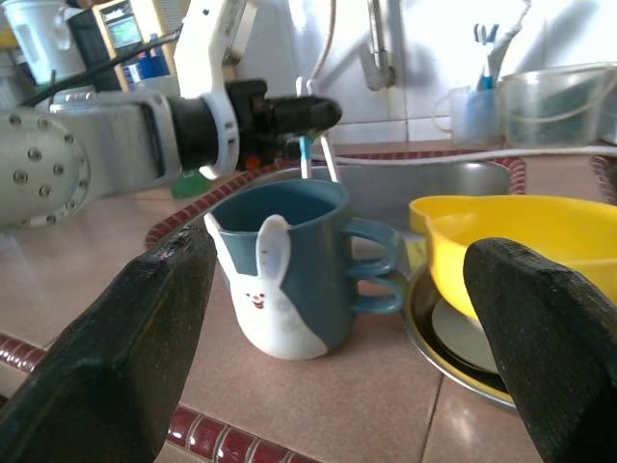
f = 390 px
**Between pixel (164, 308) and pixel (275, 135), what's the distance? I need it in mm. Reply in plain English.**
A straight line from pixel (164, 308) to pixel (275, 135) would be 232 mm long.

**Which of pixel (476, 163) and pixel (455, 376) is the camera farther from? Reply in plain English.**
Between pixel (476, 163) and pixel (455, 376), the greater distance from the camera belongs to pixel (476, 163).

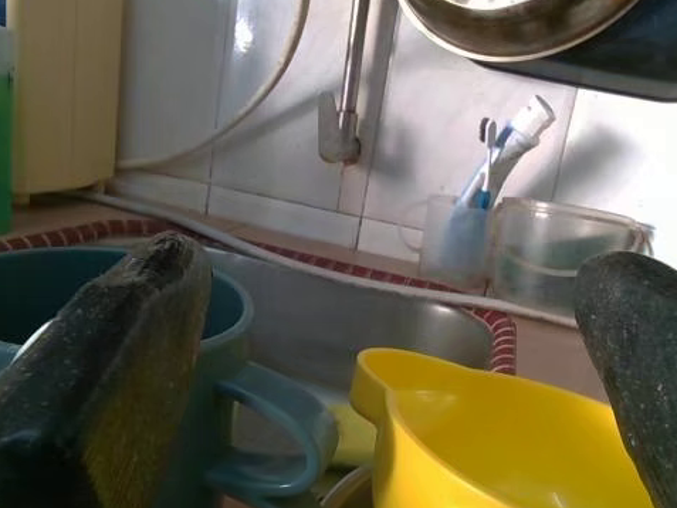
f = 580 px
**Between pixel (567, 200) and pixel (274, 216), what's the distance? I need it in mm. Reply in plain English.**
A straight line from pixel (567, 200) to pixel (274, 216) would be 318 mm long.

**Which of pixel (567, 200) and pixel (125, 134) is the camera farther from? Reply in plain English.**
Between pixel (567, 200) and pixel (125, 134), the greater distance from the camera belongs to pixel (125, 134).

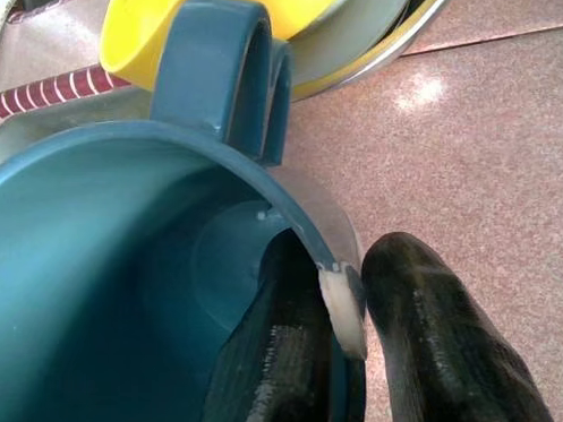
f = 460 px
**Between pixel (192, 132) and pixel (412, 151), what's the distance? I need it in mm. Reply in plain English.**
A straight line from pixel (192, 132) to pixel (412, 151) would be 104 mm long.

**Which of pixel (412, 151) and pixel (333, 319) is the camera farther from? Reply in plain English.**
Between pixel (412, 151) and pixel (333, 319), the greater distance from the camera belongs to pixel (412, 151).

